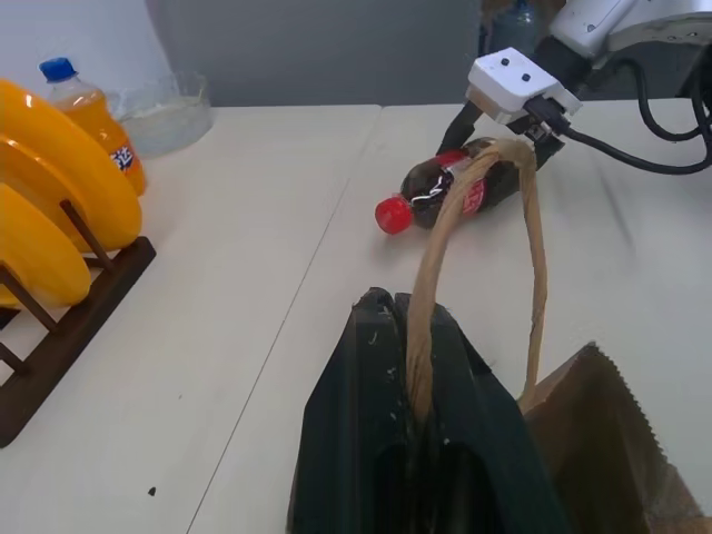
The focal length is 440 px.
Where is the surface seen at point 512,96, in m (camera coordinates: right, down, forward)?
(0.113, -0.127, 0.317)

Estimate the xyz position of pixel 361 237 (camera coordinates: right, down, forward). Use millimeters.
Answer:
(4, -31, 406)

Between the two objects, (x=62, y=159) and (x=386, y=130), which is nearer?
(x=62, y=159)

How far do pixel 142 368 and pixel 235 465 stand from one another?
0.378 feet

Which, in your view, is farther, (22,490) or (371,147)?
(371,147)

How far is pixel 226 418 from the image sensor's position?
0.290 metres

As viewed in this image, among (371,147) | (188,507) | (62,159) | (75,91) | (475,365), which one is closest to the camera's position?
(475,365)

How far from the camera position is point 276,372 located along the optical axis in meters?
0.312

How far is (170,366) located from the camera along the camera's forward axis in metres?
0.327

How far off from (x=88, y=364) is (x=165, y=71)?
544mm

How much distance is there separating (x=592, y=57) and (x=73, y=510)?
0.461m

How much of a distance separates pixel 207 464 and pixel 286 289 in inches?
5.83

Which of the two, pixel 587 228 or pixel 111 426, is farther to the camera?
pixel 587 228

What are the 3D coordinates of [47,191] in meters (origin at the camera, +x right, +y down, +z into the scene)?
(-0.232, -0.059, 0.326)

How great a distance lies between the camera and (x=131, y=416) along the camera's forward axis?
30.1 centimetres

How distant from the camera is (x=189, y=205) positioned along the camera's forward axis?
0.484m

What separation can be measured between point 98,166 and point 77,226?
5.9cm

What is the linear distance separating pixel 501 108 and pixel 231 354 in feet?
0.897

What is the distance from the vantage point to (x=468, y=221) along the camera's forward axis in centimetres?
39.9

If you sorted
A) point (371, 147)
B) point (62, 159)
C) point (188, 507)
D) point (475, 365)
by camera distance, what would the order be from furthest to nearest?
point (371, 147)
point (62, 159)
point (188, 507)
point (475, 365)

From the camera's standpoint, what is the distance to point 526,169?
108 mm

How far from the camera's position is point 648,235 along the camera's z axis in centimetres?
35.8

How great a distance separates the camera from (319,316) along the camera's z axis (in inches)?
13.55
